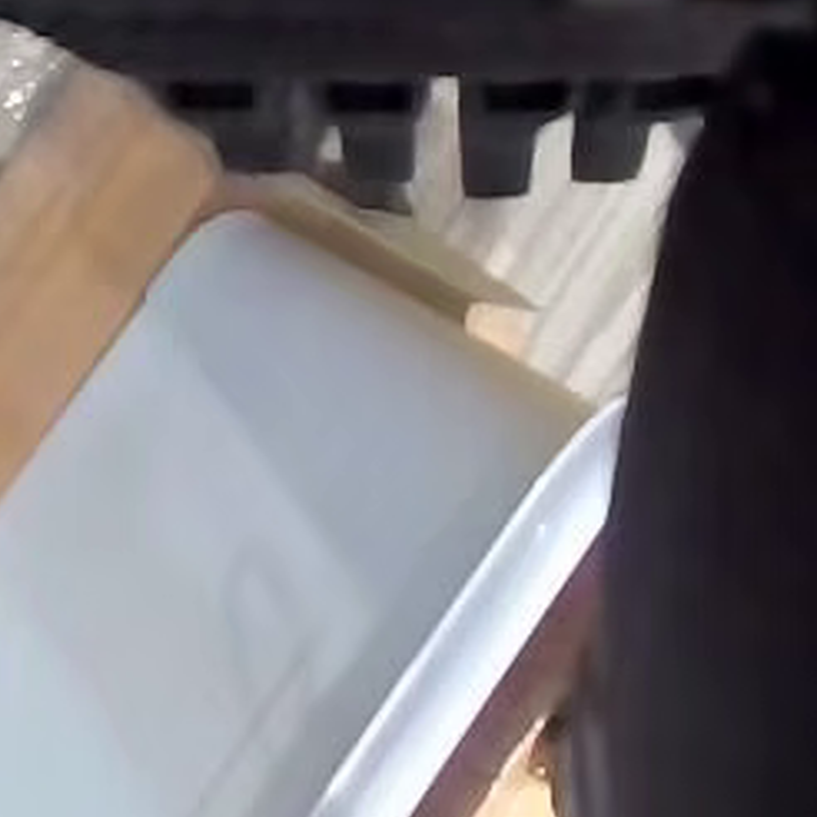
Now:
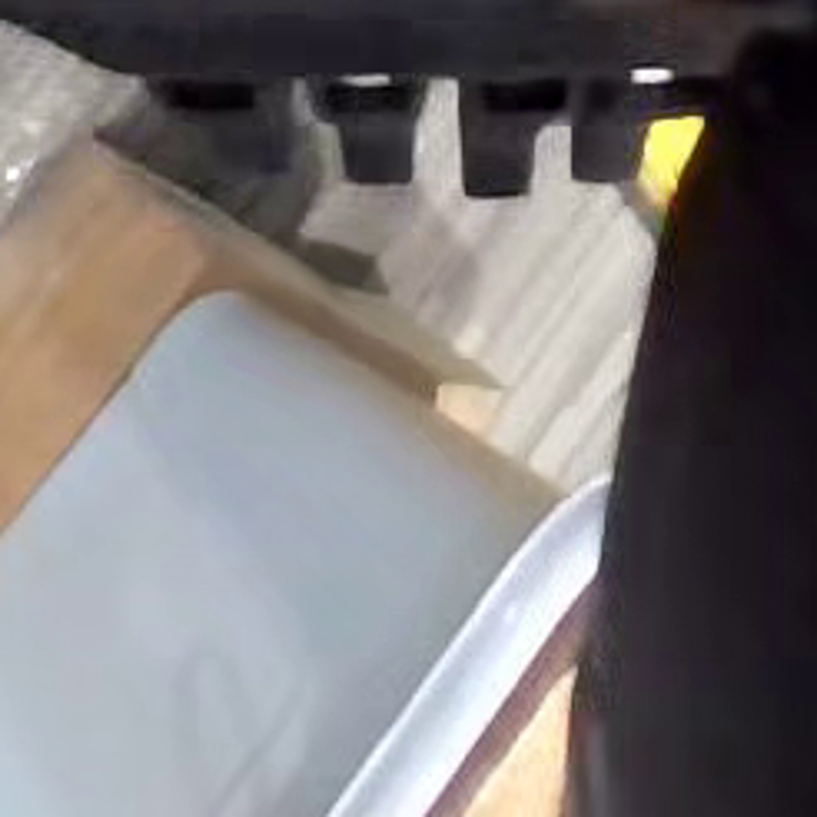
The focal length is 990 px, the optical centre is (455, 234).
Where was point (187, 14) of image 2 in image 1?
on the gripper
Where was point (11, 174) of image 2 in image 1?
[15, 96]
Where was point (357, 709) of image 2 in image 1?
[394, 621]
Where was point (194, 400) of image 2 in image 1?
[214, 318]
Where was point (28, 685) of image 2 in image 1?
[61, 610]
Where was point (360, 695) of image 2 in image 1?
[397, 607]
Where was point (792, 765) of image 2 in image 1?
on the gripper
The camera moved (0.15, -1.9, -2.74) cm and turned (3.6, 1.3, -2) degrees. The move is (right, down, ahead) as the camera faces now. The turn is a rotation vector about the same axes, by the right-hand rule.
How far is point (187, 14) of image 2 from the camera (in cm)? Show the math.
Same point in image 1: it moves with the camera, so can't triangulate
Depth by eye ≈ 6.4 cm
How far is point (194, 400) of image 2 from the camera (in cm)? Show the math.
Same point in image 1: (214, 318)
Lens distortion: small
Corrected for the turn = (214, 318) rotated by (-3.6, -1.3, 2) degrees = (184, 373)
Shift in y = 373 − 400 = -27 px
Pixels from centre = 373 − 234 = 139 px
Depth = (focal length × move down − pixels from centre × move ahead) / shift = (990 × (-1.9) − 139 × (-2.74)) / (-27) = (-1881 − (-380.86)) / (-27) = -1500.14 / (-27) = 55.6 cm
